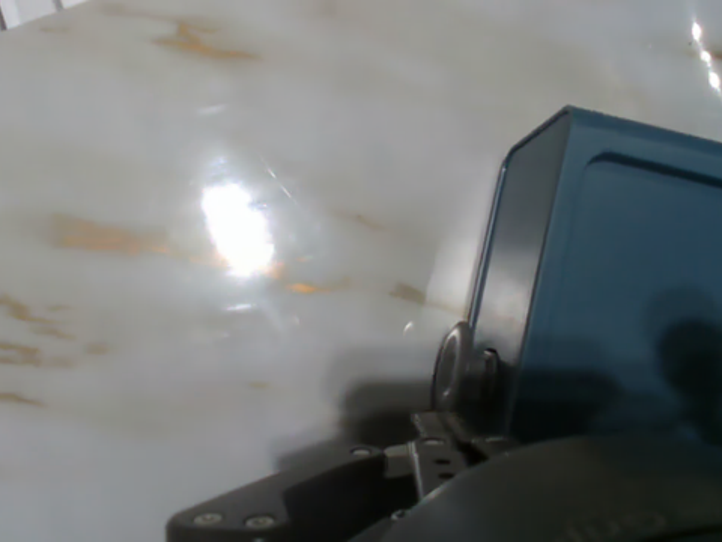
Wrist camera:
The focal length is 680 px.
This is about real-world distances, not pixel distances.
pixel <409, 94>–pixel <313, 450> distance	16.4 cm.
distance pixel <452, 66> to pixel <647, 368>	15.6 cm.
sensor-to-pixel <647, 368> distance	23.7 cm.
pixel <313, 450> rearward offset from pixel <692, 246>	5.6 cm.
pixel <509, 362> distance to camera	24.1 cm.
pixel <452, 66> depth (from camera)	31.1 cm.
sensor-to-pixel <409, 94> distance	30.8 cm.
